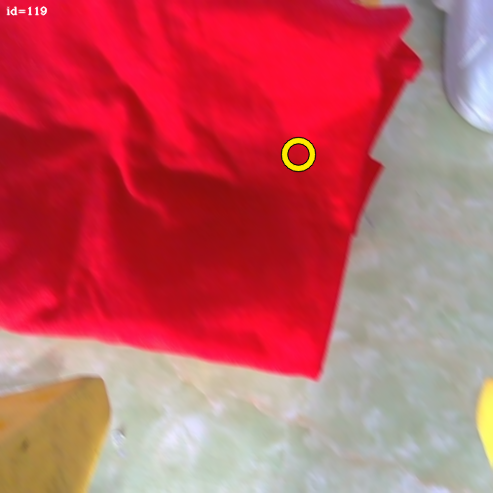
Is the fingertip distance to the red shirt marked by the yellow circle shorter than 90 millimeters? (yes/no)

no

